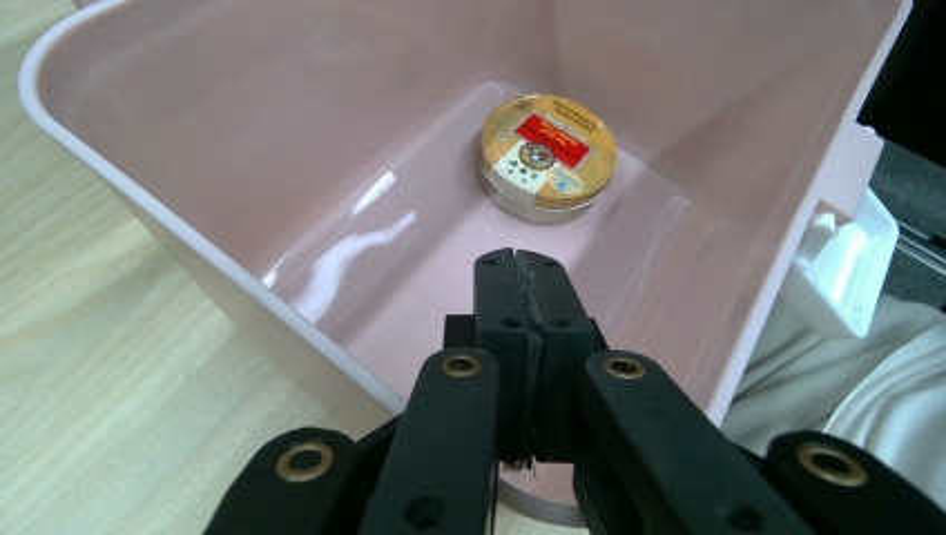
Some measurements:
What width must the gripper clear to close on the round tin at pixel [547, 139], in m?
0.066 m
